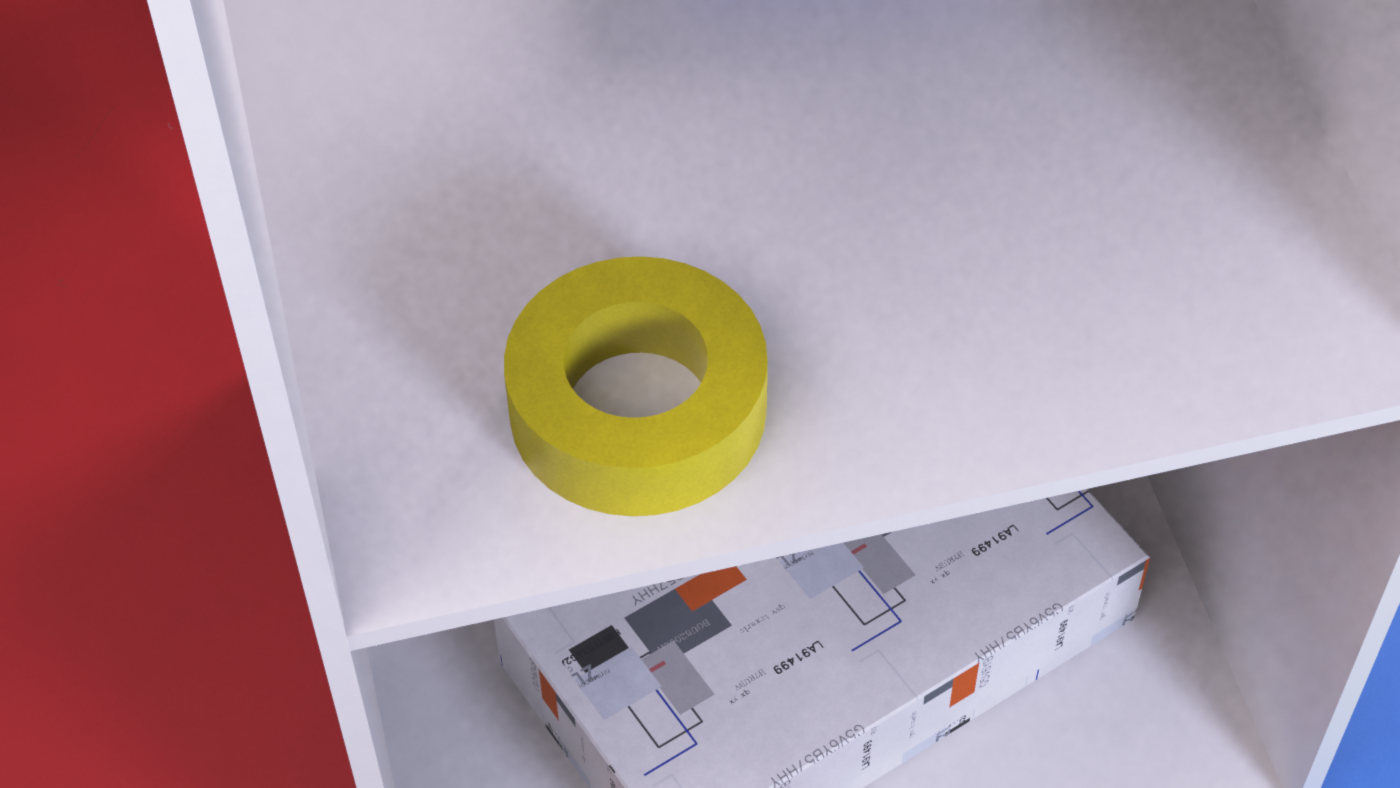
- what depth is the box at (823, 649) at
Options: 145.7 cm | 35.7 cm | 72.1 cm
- 72.1 cm
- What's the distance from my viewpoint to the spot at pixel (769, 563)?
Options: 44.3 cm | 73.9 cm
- 73.9 cm
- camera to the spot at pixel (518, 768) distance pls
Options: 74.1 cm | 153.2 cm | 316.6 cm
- 74.1 cm
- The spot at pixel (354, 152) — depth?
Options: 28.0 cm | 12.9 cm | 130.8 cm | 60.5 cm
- 60.5 cm
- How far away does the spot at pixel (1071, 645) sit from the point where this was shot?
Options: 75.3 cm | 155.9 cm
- 75.3 cm
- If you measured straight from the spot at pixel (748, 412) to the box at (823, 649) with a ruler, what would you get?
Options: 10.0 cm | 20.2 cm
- 20.2 cm
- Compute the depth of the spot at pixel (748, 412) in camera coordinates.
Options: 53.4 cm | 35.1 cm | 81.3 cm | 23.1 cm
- 53.4 cm
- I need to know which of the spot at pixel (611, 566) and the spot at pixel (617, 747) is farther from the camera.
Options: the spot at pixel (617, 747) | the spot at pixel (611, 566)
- the spot at pixel (617, 747)
